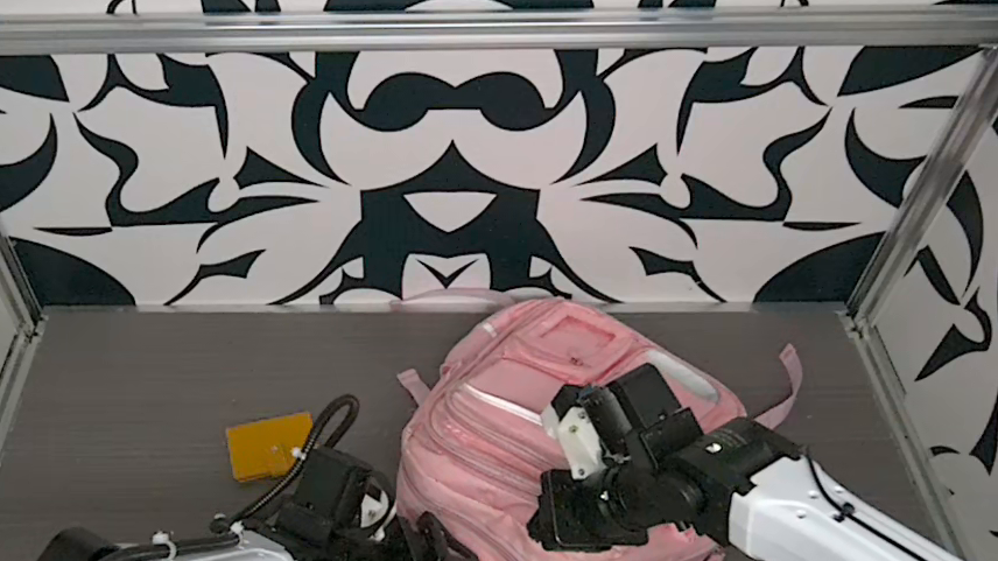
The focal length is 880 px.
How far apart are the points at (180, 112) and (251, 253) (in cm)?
22.6
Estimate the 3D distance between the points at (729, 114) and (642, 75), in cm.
12.6
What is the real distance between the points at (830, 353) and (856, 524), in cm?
78.3
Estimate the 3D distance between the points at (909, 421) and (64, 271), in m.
1.175
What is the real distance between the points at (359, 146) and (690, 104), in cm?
40.2
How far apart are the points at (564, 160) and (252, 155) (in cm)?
39.1
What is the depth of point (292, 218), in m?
1.175
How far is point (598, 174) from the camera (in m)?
1.137
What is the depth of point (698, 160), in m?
1.120
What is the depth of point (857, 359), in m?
1.234
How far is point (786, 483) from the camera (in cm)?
57.4
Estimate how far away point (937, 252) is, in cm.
114.6
